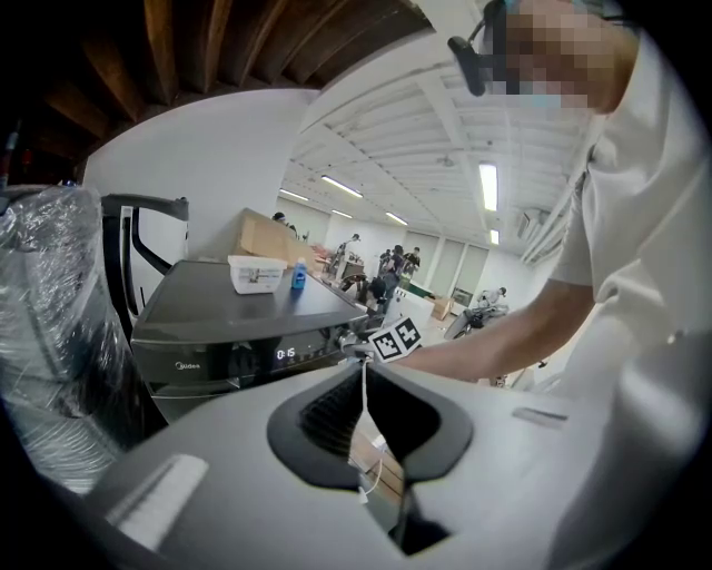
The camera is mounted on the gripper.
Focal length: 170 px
| distance from camera to pixel column 466, row 237 (feet) | 13.1 |
| pixel column 491, row 220 z distance from camera (feet) | 9.4 |
| pixel column 243, row 170 camera range (feet) | 3.6 |
| measured depth of pixel column 470, row 261 (feet) | 13.0 |
